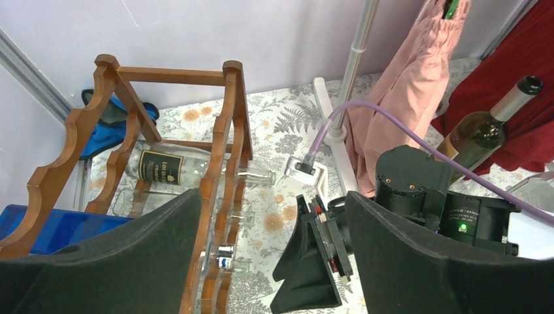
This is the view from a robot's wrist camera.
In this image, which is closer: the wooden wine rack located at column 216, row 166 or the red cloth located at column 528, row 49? The wooden wine rack
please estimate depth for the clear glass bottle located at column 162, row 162 54.3 centimetres
